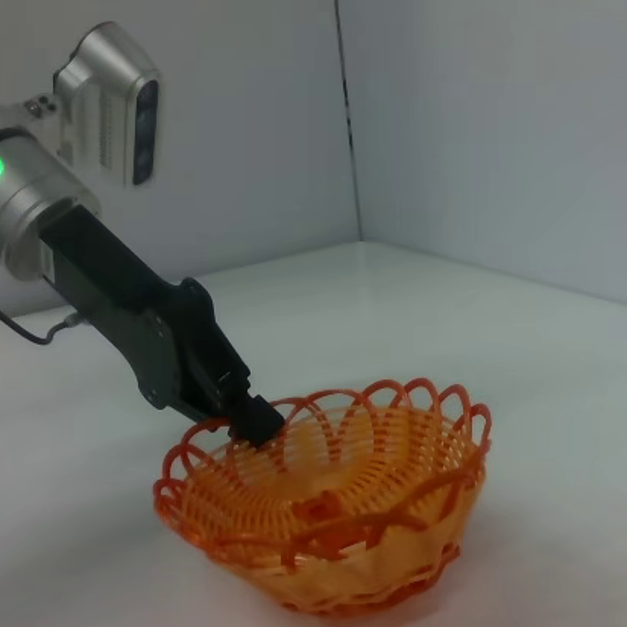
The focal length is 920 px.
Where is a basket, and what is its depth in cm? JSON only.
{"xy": [377, 547], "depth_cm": 31.8}
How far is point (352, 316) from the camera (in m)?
0.736
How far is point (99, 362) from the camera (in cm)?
69.2
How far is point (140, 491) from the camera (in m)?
0.477
